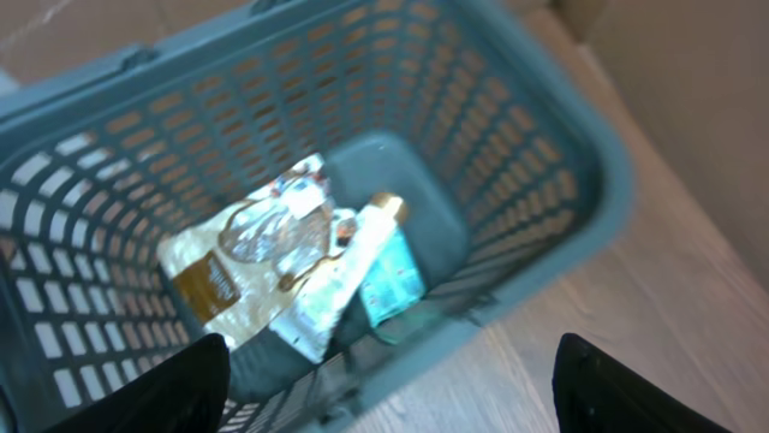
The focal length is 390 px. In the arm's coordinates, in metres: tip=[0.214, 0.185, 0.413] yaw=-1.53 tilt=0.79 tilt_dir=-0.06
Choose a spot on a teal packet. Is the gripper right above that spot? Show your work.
Teal packet: at (391, 288)
Spot straight below the gripper: (348, 351)
Offset right in the image ≈ 0.048 m
Offset up in the image ≈ 0.073 m
Image right, in the arm's axes = (cos(yaw), sin(yaw)) = (cos(-1.53), sin(-1.53)) = (0.041, -0.999)
Image up, in the arm's axes = (-sin(yaw), cos(yaw)) = (0.999, 0.041)
Move = offset right × image right + offset up × image up = 0.048 × (0.041, -0.999) + 0.073 × (0.999, 0.041) = (0.075, -0.045) m
Goal = tip + move = (0.214, 0.185) + (0.075, -0.045) = (0.289, 0.140) m
Length of the move = √(0.075² + (-0.045)²) = 0.087 m
Lined up (within 0.02 m)? 0.087 ≥ 0.02, so no
